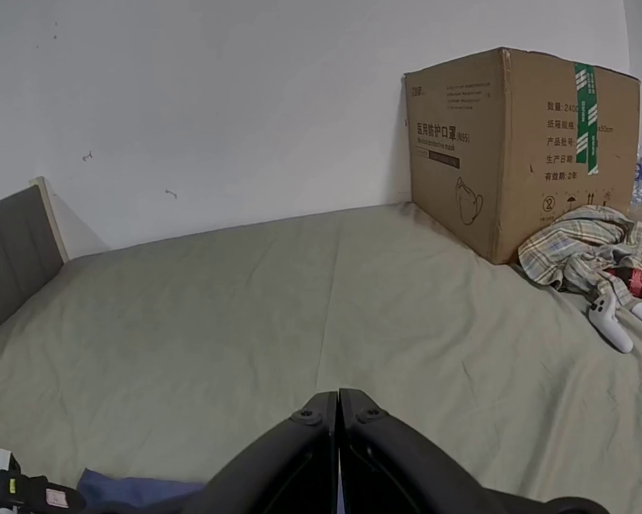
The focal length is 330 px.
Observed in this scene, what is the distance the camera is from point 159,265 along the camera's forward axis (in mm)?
932

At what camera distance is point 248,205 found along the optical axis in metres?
1.19

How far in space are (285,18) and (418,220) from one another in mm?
834

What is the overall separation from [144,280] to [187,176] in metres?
0.45

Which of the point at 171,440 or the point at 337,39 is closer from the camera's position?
the point at 171,440

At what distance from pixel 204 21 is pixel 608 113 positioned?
1.26 metres

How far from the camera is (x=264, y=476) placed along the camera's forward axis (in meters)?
0.06

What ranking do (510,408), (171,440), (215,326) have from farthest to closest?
(215,326) → (171,440) → (510,408)

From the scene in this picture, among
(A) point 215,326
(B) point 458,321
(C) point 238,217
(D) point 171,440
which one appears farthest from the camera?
(C) point 238,217

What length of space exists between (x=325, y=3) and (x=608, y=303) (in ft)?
3.89

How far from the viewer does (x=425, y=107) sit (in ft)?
3.04

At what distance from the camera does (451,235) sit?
34.40 inches

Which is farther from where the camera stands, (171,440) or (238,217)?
(238,217)

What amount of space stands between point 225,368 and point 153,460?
7.57 inches

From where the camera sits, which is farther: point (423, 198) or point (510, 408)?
point (423, 198)

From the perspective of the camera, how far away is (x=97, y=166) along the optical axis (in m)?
1.05

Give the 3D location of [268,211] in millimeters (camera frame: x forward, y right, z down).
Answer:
(1203, -197, -171)

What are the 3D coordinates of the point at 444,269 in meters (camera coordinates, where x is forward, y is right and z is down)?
(0.703, 0.278, 0.028)

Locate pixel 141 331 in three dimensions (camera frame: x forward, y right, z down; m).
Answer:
(0.613, -0.378, 0.156)

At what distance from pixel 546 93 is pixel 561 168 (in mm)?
181

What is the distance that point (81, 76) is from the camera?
89.8 cm

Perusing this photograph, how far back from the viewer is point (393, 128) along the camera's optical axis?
1.12 metres

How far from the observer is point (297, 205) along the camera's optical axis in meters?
1.21
